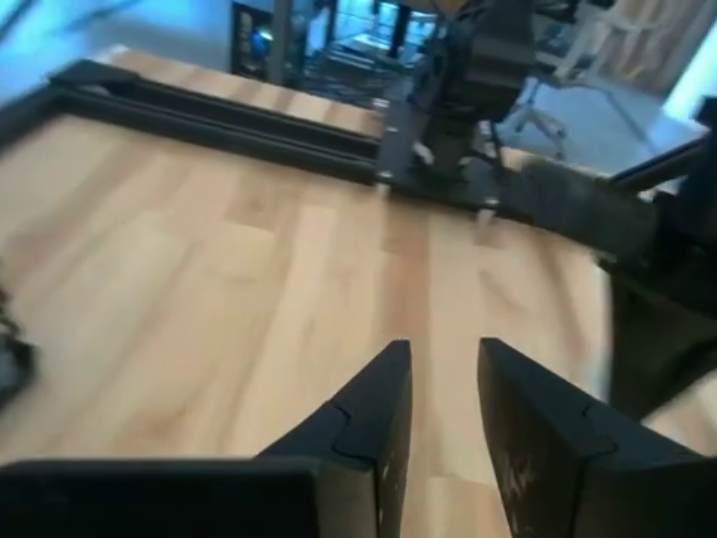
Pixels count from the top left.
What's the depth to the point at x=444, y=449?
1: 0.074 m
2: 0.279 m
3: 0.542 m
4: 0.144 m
2
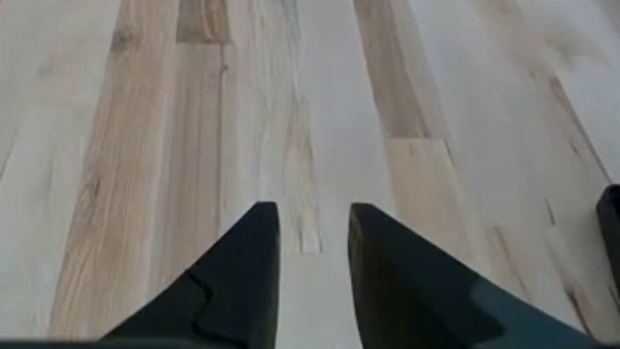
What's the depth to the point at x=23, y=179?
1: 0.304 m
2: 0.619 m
1
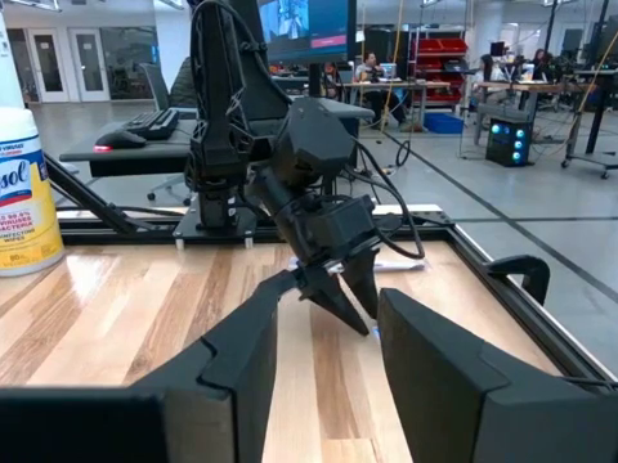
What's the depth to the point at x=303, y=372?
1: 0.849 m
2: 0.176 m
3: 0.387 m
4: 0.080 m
3
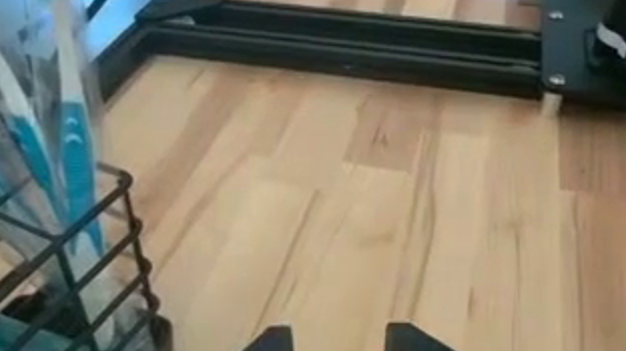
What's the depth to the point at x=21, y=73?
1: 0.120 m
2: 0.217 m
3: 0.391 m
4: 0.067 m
2
